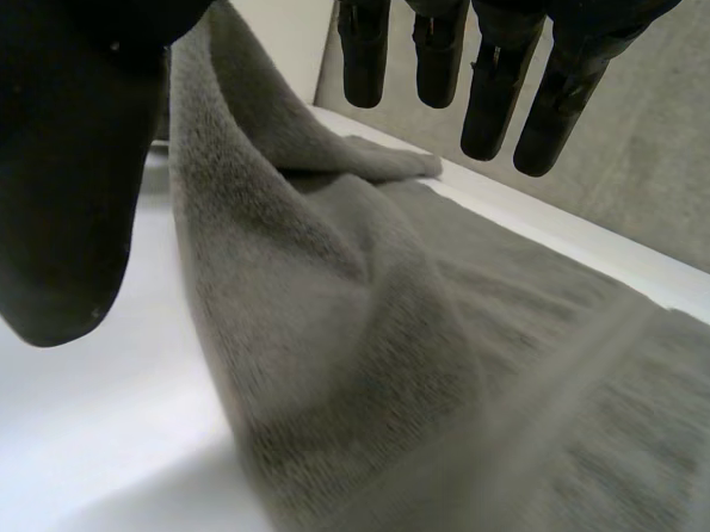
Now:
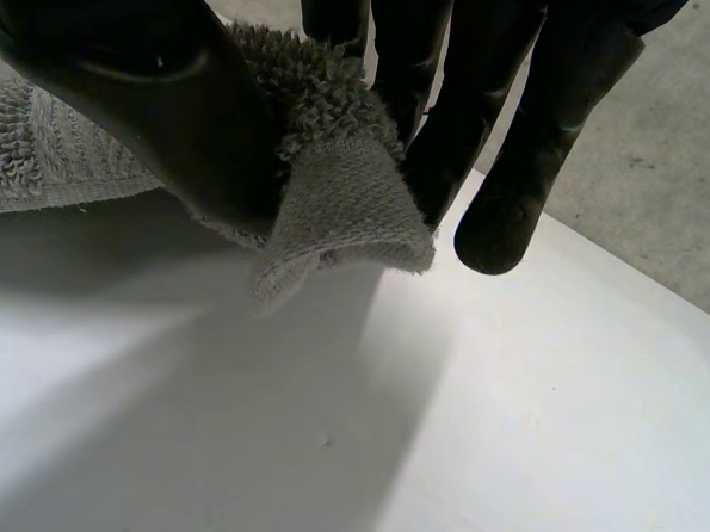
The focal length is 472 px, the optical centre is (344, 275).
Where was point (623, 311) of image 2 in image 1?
out of view
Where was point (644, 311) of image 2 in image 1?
out of view
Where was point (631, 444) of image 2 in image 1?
out of view
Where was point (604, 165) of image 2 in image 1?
out of view
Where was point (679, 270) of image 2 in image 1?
out of view
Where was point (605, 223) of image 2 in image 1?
out of view
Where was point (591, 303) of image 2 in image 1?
out of view
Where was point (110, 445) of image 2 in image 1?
out of view
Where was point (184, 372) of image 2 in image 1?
out of view
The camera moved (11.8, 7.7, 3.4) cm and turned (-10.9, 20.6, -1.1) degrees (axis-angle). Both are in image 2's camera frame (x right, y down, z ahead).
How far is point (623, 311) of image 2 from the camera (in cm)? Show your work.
In image 1: out of view, so can't triangulate
Estimated depth ≈ 41.2 cm
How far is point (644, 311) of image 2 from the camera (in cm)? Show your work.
In image 1: out of view, so can't triangulate
Estimated depth ≈ 44.7 cm
